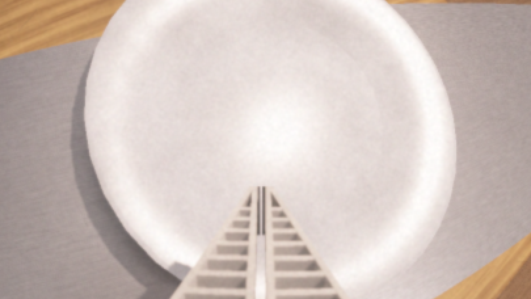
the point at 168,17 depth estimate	215 millimetres.
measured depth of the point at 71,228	180 millimetres.
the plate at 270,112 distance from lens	226 millimetres.
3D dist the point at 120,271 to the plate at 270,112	121 millimetres.
